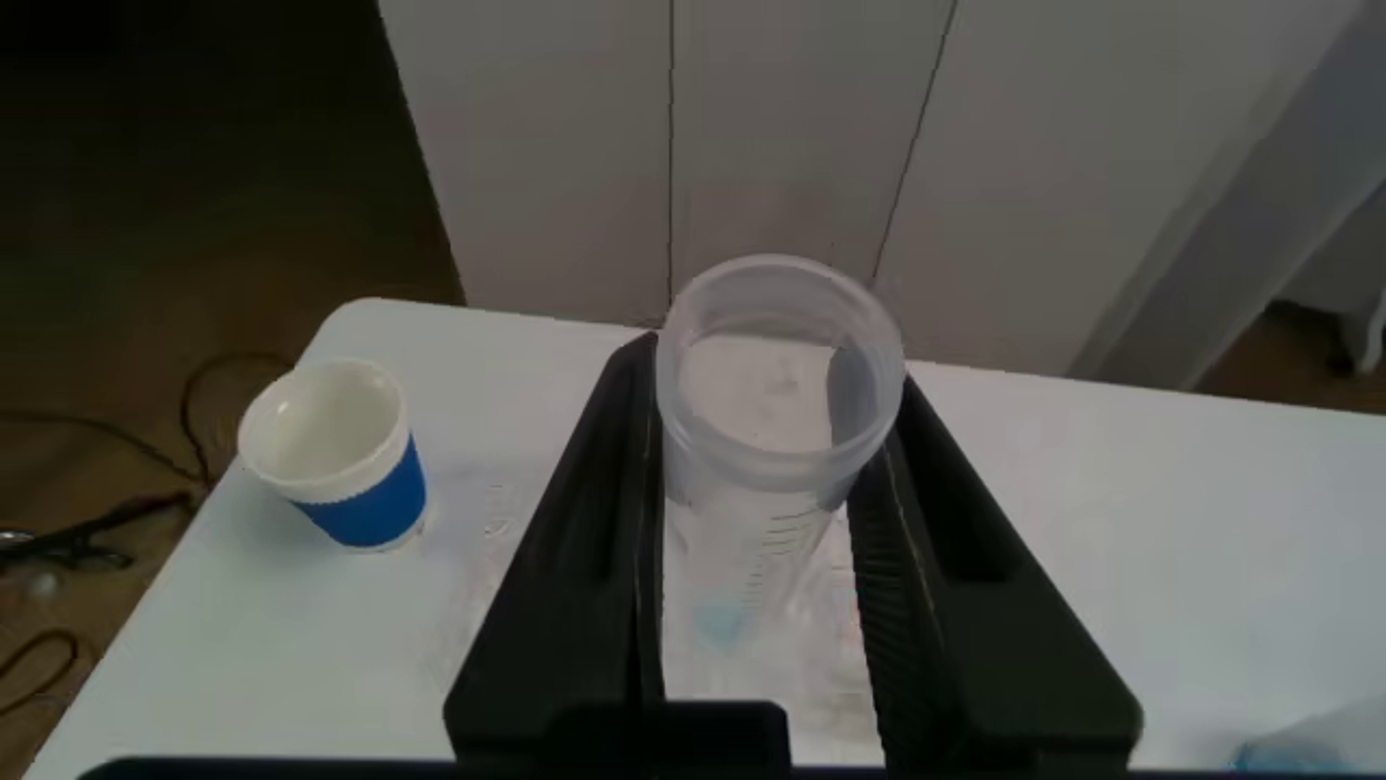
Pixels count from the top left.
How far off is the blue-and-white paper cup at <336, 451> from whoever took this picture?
340 mm
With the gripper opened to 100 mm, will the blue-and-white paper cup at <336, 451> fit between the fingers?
yes
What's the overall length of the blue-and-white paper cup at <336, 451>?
103 mm
